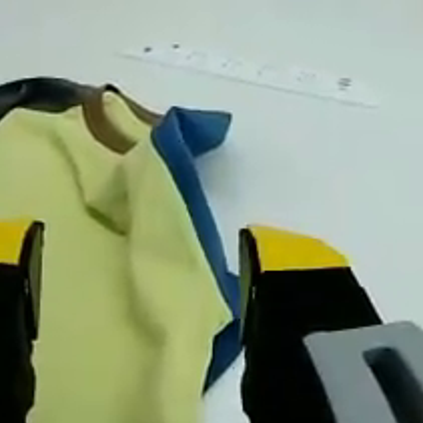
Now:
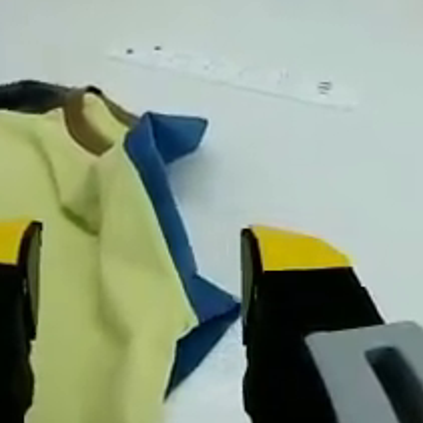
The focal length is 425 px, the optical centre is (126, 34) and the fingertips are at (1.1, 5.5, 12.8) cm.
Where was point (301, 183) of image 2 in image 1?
[324, 179]
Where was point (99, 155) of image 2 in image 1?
[122, 153]
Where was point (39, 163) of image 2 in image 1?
[61, 161]
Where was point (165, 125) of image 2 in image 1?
[190, 119]
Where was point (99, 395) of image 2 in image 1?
[133, 396]
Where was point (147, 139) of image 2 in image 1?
[174, 133]
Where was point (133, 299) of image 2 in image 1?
[166, 297]
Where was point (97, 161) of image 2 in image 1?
[122, 159]
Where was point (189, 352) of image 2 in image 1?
[224, 348]
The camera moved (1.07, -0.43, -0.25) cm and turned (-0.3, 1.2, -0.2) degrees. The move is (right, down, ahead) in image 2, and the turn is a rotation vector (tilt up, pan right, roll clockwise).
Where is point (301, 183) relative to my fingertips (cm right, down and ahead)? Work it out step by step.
Same point in image 1: (324, 179)
Lens distortion: too large to triangulate
Estimated depth: about 28.8 cm
Right of the camera: about 13.3 cm
Down from the camera: about 11.3 cm
Offset = (right, down, depth) - fingertips = (13.3, 11.3, 28.8) - (1.1, 5.5, 12.8) = (12.2, 5.8, 16.0) cm
Between the fingers? no
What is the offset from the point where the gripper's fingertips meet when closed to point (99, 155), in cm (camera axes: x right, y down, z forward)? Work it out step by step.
Same point in image 1: (122, 153)
Lens distortion: small
With the camera's turn undone = (122, 153) rotated by (0.3, -1.2, 0.2) degrees = (113, 151)
Disparity in x = 113 - 99 = 14 px
Pixels from centre = 113 - 126 = -13 px
Depth = (focal length * move right - pixels from centre * move ahead) / disparity = (425 * 1.07 - (-13) * (-0.25)) / 14 = (454.75 - 3.25) / 14 = 451.5 / 14 = 32.2 cm
Right of the camera: about -2.1 cm
Down from the camera: about 9.5 cm
Offset = (right, down, depth) - fingertips = (-2.1, 9.5, 32.2) - (1.1, 5.5, 12.8) = (-3.2, 4.0, 19.4) cm
Between the fingers? no
